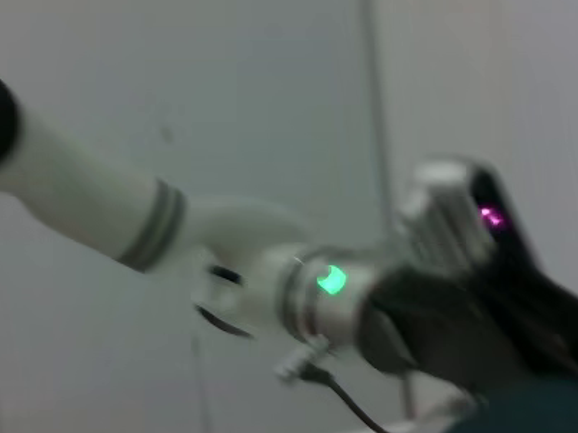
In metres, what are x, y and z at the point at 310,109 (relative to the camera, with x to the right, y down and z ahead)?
(0.037, -0.187, 1.537)

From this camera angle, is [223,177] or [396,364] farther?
[223,177]

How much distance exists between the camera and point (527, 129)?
1065 millimetres

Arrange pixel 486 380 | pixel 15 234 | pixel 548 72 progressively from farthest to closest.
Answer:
1. pixel 15 234
2. pixel 548 72
3. pixel 486 380

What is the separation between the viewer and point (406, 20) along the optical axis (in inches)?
54.40

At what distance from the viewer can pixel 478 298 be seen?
1.119ft

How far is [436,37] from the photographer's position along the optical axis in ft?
4.208

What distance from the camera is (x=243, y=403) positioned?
154.4cm

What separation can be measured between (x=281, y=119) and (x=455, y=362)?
3.909ft

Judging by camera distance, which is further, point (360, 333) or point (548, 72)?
point (548, 72)

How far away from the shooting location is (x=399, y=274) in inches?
15.58

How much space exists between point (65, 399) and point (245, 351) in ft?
1.071

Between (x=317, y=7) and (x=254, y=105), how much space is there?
19.7 cm

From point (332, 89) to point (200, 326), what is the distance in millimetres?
476

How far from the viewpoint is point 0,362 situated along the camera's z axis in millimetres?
1457

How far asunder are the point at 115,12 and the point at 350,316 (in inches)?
45.90

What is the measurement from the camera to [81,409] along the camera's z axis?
1.487 meters

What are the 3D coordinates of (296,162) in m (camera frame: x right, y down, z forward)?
(0.012, -0.095, 1.540)

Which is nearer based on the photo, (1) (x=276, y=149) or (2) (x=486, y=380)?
(2) (x=486, y=380)

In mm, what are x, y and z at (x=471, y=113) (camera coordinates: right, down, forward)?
(245, -138, 1202)

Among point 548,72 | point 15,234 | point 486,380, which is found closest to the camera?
point 486,380

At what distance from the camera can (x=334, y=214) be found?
5.112 ft

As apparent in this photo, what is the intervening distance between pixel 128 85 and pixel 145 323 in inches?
16.15
